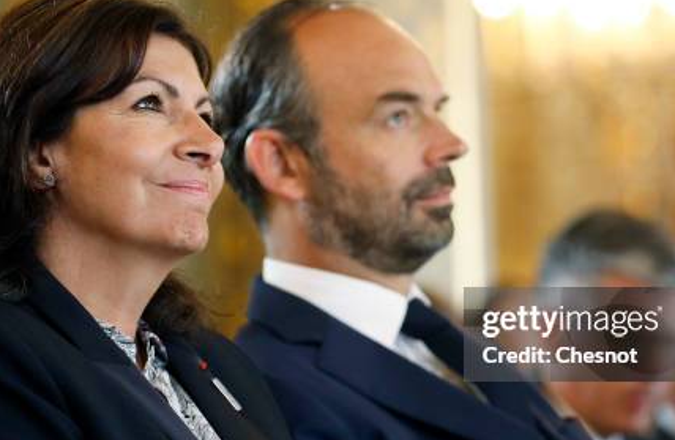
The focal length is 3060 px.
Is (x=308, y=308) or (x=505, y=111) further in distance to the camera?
(x=505, y=111)

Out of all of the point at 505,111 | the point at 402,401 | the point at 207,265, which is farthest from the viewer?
the point at 505,111

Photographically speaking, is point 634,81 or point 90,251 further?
point 634,81

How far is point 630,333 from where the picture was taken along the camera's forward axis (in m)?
4.36

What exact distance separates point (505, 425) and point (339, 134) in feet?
1.90

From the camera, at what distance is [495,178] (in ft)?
56.6

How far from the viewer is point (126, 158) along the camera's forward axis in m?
3.40

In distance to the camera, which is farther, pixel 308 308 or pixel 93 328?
pixel 308 308

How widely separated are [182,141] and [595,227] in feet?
11.5

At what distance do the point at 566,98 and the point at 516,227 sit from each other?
81 centimetres

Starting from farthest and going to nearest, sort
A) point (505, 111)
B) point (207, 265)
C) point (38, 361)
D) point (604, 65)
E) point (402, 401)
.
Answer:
point (505, 111)
point (604, 65)
point (207, 265)
point (402, 401)
point (38, 361)

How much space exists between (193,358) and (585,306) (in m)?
1.12

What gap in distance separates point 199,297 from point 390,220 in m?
0.48

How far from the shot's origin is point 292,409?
422 cm

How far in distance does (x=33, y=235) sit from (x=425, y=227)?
1187mm

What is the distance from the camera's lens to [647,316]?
4.76 m

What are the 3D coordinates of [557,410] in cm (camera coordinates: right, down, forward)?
(34, 30, 480)

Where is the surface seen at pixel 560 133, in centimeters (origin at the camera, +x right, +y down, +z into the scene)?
(128, -50, 1760)

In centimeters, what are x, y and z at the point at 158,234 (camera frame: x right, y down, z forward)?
(-20, 2, 342)

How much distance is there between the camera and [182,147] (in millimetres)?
3470

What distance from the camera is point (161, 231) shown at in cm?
342

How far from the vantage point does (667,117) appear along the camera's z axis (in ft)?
53.2

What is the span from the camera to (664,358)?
510 cm
